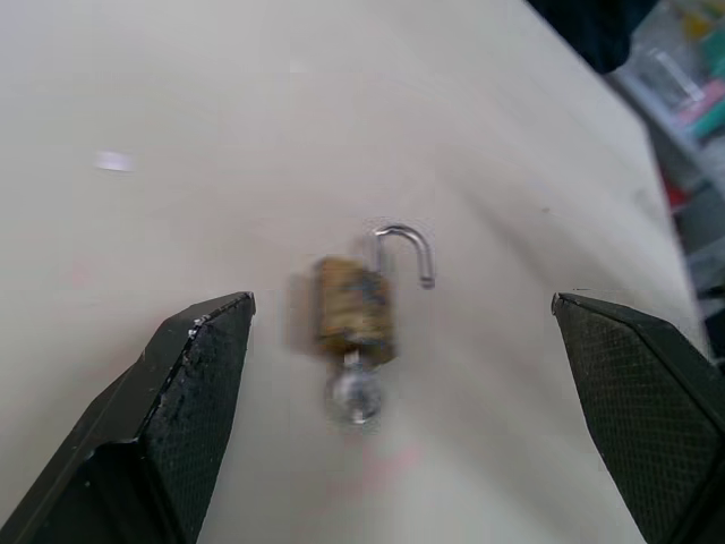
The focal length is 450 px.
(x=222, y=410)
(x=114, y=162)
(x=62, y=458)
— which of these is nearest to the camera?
(x=62, y=458)

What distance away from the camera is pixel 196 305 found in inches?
3.39

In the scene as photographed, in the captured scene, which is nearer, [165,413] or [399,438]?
[165,413]

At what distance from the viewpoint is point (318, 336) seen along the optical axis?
4.41 inches

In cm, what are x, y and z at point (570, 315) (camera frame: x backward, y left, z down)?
(-9.6, -4.5, 0.9)

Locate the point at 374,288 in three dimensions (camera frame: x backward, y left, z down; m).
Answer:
(-0.120, -0.003, 0.004)

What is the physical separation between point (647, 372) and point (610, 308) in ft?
0.058

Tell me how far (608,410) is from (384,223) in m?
0.088

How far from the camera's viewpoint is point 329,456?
0.320 ft

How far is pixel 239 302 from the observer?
0.313 ft

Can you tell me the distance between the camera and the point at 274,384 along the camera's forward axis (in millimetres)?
99

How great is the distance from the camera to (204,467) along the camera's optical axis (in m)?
0.073

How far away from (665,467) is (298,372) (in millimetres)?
71

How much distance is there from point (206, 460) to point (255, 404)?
20 mm

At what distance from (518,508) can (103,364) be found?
0.102m

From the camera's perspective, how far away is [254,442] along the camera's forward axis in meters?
0.088

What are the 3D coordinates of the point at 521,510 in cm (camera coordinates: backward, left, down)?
(-11.3, -4.0, 6.0)

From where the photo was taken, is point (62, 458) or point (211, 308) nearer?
point (62, 458)

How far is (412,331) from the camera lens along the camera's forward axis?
5.04 inches

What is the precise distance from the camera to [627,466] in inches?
2.90

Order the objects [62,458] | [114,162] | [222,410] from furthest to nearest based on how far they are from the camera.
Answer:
[114,162] → [222,410] → [62,458]
